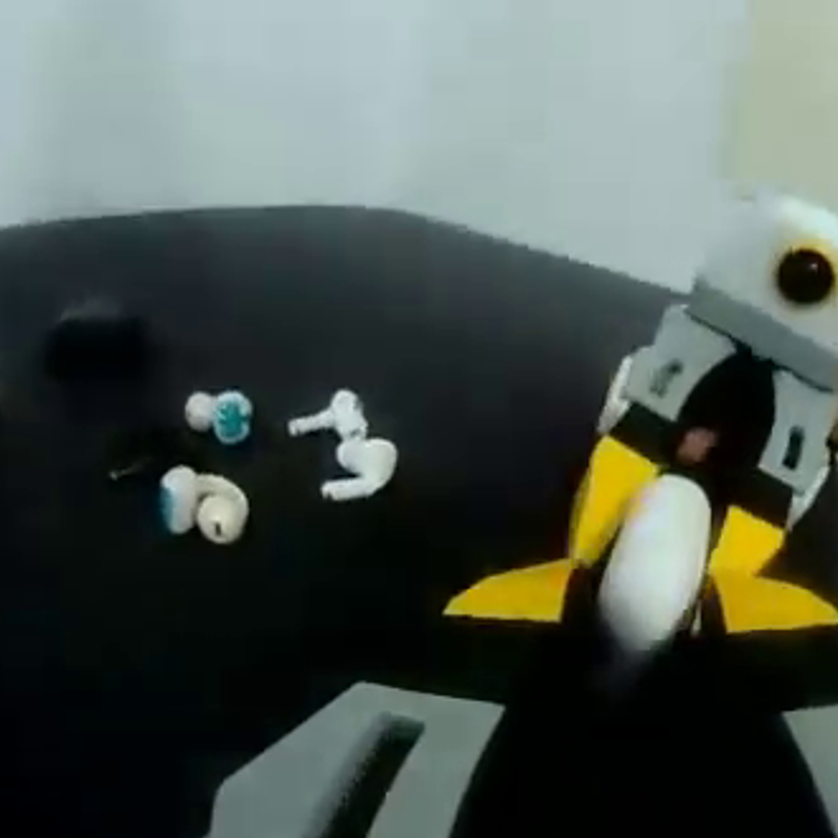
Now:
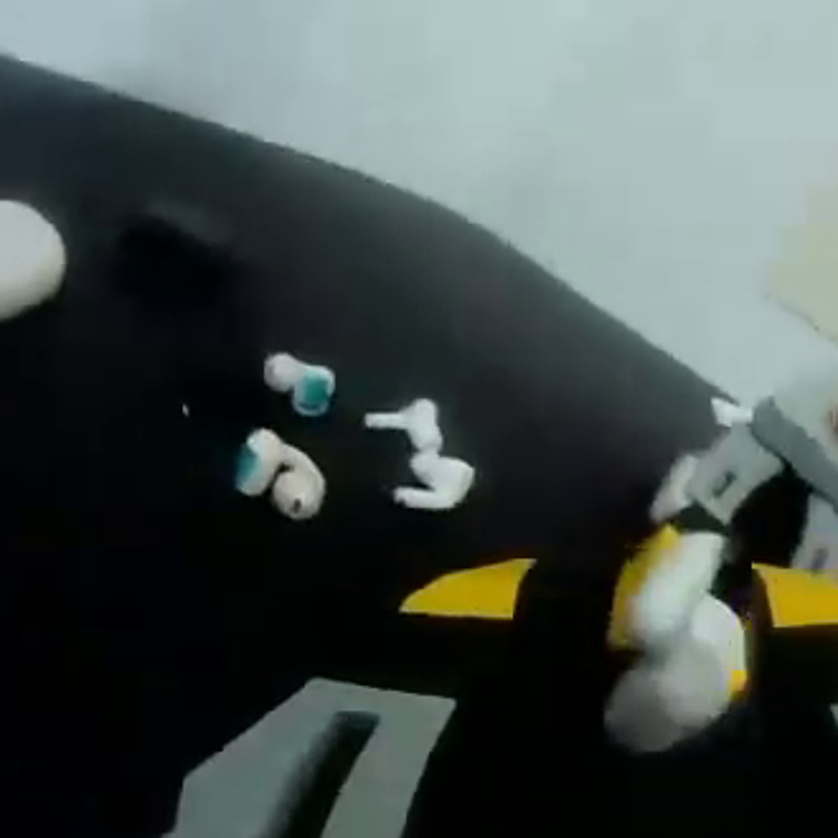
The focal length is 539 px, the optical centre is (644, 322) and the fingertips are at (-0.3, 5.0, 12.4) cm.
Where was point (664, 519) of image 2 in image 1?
[608, 431]
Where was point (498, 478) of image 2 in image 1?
[430, 444]
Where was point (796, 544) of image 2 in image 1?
[768, 429]
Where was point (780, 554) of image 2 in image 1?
[752, 443]
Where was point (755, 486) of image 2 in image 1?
[704, 373]
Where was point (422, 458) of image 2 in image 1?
[347, 448]
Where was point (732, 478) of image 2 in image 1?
[675, 371]
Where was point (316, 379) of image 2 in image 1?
[228, 405]
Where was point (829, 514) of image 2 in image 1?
[797, 386]
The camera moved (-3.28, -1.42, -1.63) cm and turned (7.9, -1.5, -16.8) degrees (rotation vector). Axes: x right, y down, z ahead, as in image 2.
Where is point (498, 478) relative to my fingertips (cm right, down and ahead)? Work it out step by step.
In image 1: (430, 444)
Lens distortion: too large to triangulate
Depth: about 20.9 cm
Right of the camera: about -6.0 cm
Down from the camera: about 6.4 cm
Offset = (right, down, depth) - fingertips = (-6.0, 6.4, 20.9) - (-0.3, 5.0, 12.4) = (-5.7, 1.4, 8.5) cm
Is that point where the fingertips would close? no
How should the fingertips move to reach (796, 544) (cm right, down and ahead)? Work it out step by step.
In image 1: (768, 429)
Lens distortion: too large to triangulate
Depth: about 20.6 cm
Right of the camera: about 6.3 cm
Down from the camera: about 9.3 cm
Offset = (right, down, depth) - fingertips = (6.3, 9.3, 20.6) - (-0.3, 5.0, 12.4) = (6.6, 4.3, 8.2) cm
Is that point where the fingertips would close? no
